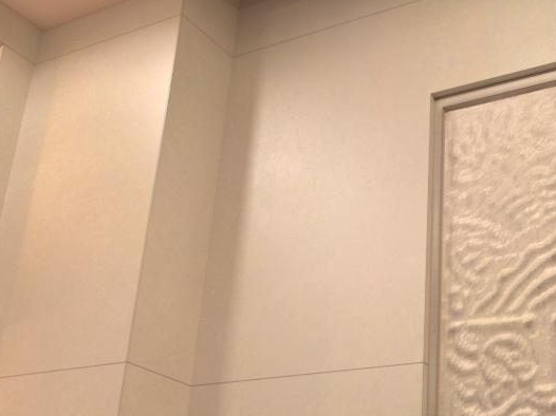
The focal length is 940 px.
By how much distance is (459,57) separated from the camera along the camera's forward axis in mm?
1496

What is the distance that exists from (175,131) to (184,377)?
42 cm

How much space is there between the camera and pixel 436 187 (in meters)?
1.44

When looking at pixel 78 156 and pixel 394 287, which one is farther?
pixel 78 156

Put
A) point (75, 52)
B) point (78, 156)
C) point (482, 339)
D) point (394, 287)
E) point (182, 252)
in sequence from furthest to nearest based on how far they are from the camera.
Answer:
point (75, 52)
point (78, 156)
point (182, 252)
point (394, 287)
point (482, 339)

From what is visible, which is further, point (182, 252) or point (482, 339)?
point (182, 252)

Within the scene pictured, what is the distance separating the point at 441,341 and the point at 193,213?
0.51 m

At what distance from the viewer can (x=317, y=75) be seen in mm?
1662

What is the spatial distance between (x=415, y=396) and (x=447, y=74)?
0.52 m

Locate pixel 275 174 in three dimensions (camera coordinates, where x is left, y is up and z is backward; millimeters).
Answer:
(4, 57, -1625)

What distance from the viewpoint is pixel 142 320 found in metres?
1.48

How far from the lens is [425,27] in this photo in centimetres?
156

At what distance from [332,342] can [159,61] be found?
0.61 m

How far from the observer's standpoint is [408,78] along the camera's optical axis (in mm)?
1538

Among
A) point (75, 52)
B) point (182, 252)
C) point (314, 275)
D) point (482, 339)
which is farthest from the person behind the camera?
point (75, 52)

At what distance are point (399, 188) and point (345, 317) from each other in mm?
219

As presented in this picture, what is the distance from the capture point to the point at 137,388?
1443mm

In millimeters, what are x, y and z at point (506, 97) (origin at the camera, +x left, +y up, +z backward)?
(-356, 173, -1444)

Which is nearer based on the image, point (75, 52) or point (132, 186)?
point (132, 186)

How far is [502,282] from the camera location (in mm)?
1318

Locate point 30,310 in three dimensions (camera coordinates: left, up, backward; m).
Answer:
(0.42, -0.17, -1.61)

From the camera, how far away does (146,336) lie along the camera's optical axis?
4.85 ft

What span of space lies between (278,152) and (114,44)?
0.39 m
